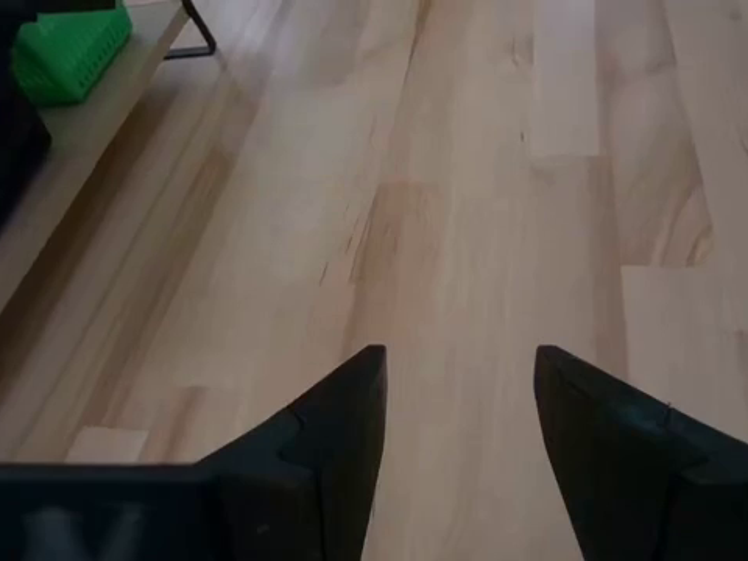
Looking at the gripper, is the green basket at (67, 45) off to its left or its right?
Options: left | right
left
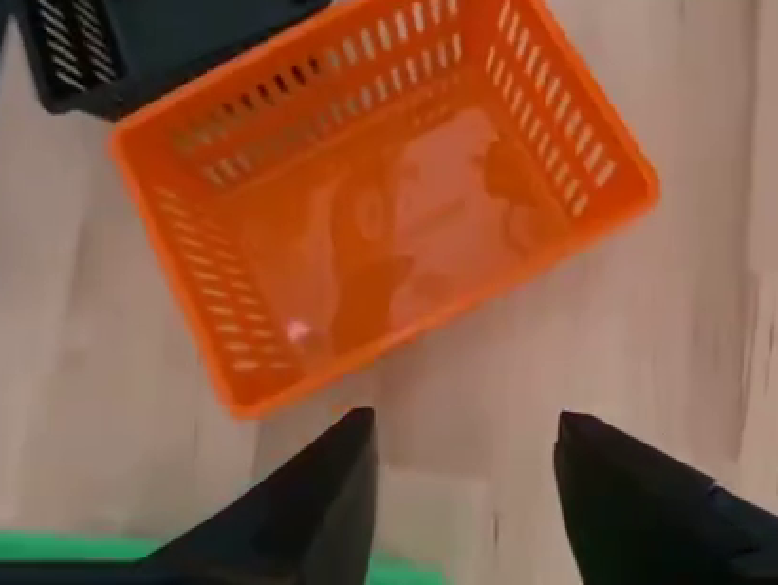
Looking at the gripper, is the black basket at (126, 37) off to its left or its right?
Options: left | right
left
